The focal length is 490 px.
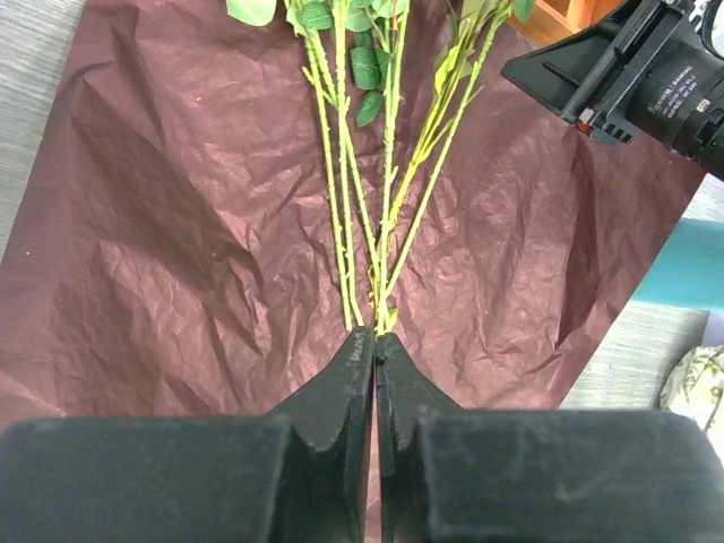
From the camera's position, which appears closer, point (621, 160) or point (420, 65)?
point (420, 65)

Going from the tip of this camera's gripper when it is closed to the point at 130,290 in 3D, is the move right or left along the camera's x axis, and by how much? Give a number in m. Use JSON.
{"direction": "left", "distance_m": 0.131}

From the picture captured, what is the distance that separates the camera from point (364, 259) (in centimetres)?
43.0

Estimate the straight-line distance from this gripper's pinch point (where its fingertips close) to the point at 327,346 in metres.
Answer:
0.28

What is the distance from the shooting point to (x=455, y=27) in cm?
39.4

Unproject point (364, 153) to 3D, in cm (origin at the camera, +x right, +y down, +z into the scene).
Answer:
(0.3, -9.9, 41.2)

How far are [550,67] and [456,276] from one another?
20.0 centimetres

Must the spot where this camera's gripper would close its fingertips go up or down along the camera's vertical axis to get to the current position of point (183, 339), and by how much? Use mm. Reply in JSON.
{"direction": "down", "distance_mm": 24}

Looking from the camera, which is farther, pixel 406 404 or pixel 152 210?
pixel 152 210

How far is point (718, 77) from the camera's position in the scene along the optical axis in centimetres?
28.3

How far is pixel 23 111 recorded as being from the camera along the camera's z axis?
29.6 cm

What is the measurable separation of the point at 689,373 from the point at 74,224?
2.675 ft

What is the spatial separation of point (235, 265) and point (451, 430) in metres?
0.35

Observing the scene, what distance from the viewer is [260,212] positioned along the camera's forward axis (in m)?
0.38

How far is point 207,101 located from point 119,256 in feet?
0.45

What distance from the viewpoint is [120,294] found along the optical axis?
10.61 inches

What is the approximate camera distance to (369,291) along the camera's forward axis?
1.437ft

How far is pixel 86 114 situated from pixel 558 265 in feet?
1.39

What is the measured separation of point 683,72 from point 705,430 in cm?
61.1

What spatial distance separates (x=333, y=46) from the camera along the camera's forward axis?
0.37 metres

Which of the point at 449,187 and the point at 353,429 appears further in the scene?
the point at 449,187

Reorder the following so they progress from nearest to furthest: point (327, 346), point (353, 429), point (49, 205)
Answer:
point (353, 429) → point (49, 205) → point (327, 346)

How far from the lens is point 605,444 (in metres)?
0.03

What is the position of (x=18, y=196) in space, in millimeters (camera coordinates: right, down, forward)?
(-209, -46, 302)

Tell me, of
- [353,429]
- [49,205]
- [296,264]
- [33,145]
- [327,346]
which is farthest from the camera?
[327,346]

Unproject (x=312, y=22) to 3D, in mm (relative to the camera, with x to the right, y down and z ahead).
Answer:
(-34, -175, 343)

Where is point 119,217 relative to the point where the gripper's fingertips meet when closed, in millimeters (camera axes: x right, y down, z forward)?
(-138, -49, 126)
